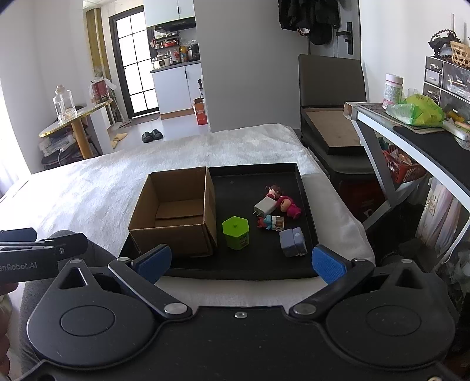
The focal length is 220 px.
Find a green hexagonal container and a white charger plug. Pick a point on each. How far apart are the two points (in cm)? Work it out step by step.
Green hexagonal container: pixel (236, 232), depth ≈ 40.2 cm
White charger plug: pixel (265, 206), depth ≈ 49.2 cm
Offset in the image plane ≈ 7.8 cm
Depth offset = 49.2 - 40.2 = 9.0 cm
Straight-line distance = √(offset in the image plane² + depth offset²) = √(7.8² + 9.0²) = 11.9 cm
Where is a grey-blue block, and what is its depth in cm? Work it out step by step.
Pixel: (292, 242)
Opposite edges: (280, 245), (304, 240)
Size in the image = √((304 - 280)² + (245 - 240)²) = 25 px
Real size ≈ 4.5 cm
Distance from the camera = focal length × real size / size in the image = 220 × 4.5 / 25 = 39.6 cm
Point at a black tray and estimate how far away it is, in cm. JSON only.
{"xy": [300, 187], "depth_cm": 54.6}
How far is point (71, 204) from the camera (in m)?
0.61
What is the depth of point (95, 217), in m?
0.54
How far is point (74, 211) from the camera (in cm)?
57.5
